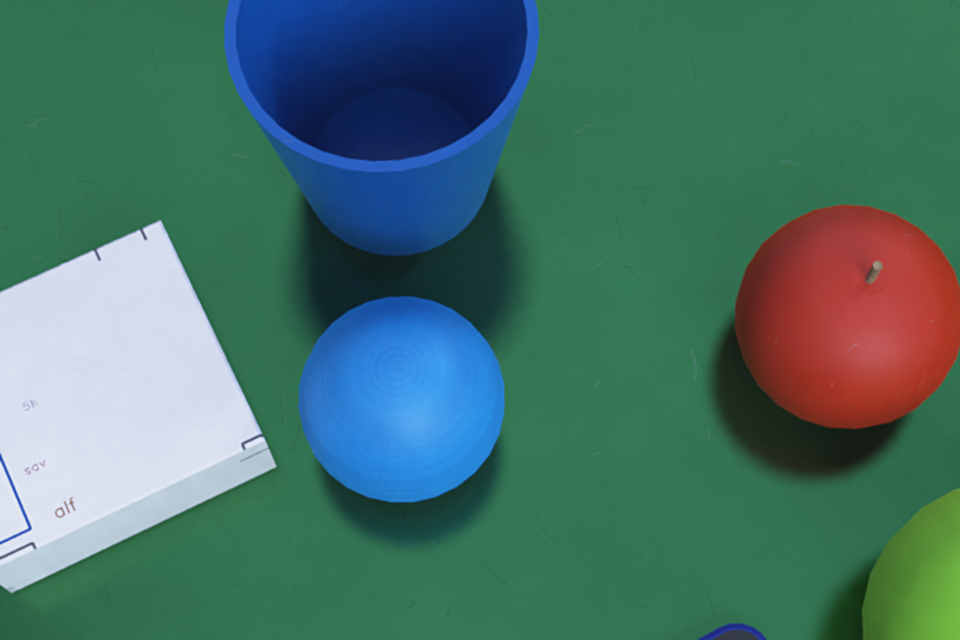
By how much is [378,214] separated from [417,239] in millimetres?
32

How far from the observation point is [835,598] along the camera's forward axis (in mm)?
487

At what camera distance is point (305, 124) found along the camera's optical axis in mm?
518

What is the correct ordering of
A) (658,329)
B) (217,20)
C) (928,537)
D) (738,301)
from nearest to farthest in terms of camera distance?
(928,537)
(738,301)
(658,329)
(217,20)

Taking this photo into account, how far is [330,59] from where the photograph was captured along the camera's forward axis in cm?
51.3

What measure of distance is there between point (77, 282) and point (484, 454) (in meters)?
0.126

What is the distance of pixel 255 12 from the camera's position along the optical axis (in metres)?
0.464

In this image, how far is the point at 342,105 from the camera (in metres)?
0.534

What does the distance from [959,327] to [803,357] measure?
46mm

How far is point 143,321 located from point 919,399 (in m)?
0.215

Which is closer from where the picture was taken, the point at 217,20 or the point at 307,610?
the point at 307,610

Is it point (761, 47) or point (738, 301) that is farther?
point (761, 47)

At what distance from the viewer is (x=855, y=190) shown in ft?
1.736

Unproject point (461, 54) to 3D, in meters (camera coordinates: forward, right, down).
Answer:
(0.509, -0.005, -0.078)

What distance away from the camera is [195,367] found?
0.479m

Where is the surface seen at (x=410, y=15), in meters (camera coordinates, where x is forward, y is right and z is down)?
(0.504, -0.020, -0.089)

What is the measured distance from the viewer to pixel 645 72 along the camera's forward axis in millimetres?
543
